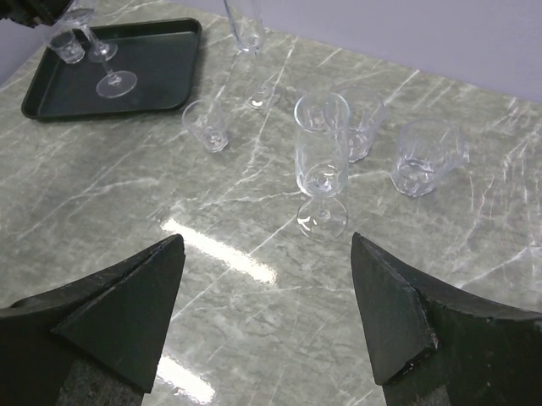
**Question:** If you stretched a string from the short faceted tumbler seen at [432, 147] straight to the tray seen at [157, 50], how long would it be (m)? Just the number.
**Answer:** 0.574

